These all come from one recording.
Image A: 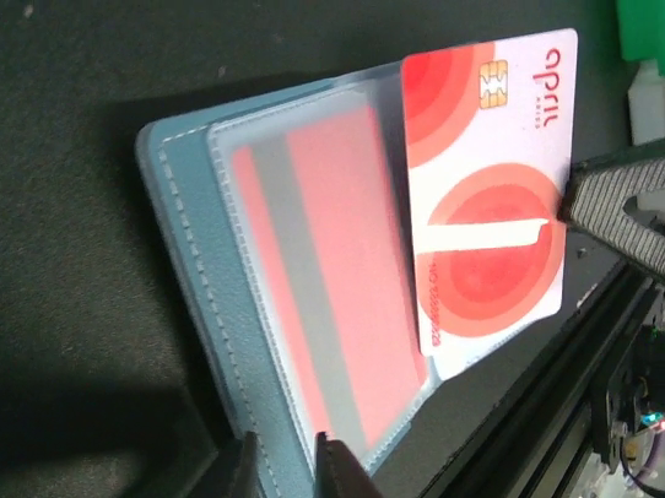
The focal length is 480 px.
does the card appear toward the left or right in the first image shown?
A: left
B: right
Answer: B
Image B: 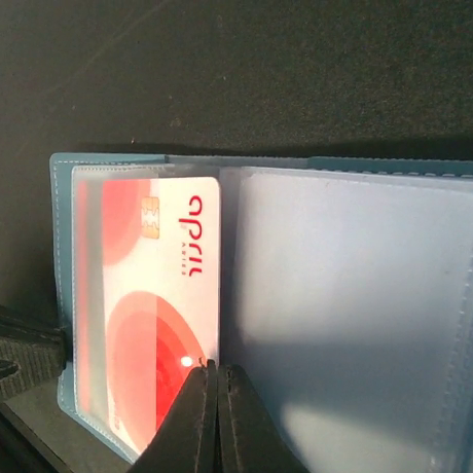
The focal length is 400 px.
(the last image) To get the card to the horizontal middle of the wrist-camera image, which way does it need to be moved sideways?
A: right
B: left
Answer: A
